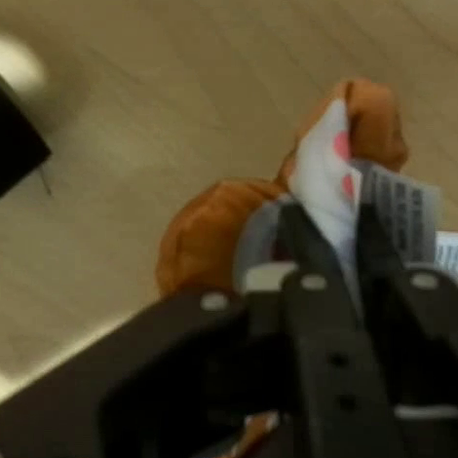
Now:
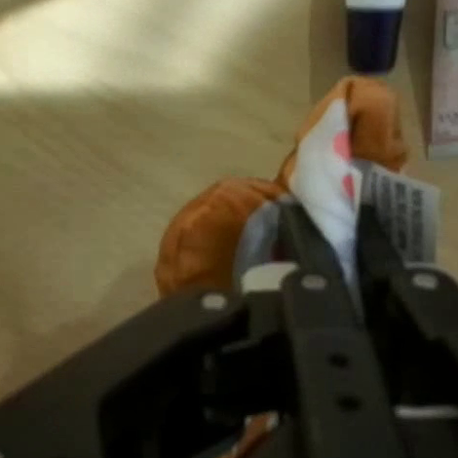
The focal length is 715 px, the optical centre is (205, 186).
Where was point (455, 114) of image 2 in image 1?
out of view
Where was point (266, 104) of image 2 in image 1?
hidden
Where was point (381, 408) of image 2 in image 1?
on the gripper
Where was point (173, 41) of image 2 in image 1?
hidden
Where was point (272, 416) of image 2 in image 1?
on the gripper
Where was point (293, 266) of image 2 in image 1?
on the gripper
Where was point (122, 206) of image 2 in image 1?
out of view
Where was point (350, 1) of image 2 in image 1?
hidden
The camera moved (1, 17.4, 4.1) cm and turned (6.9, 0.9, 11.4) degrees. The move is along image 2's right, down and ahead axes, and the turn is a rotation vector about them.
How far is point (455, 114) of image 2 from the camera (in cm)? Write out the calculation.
Same point in image 1: out of view, so can't triangulate
Depth by eye ~ 24.4 cm
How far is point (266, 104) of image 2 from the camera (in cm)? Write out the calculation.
Same point in image 1: hidden, so can't triangulate
Depth by eye ~ 25.8 cm
